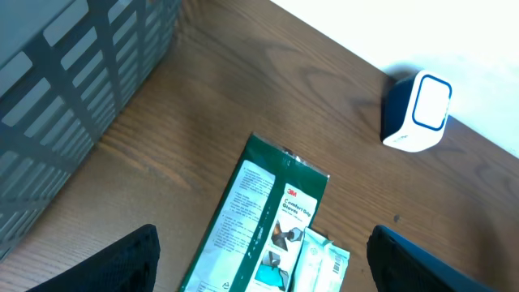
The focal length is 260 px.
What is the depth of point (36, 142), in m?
0.149
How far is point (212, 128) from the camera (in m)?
0.373
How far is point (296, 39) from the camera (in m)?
0.467
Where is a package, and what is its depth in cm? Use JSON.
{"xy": [247, 252], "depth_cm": 33.6}
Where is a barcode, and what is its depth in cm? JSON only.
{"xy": [337, 256], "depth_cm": 38.0}
